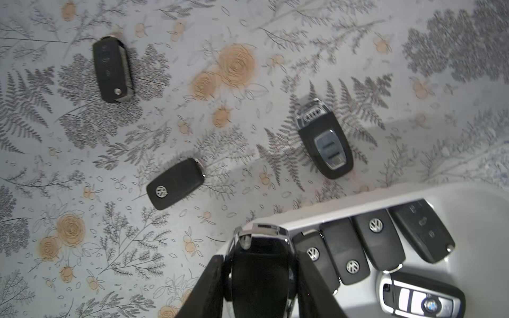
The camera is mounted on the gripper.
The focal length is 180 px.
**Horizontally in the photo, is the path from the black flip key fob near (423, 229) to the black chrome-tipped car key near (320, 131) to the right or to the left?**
Left

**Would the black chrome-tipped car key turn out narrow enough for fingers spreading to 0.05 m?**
Yes

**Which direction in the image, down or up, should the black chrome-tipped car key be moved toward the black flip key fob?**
Down

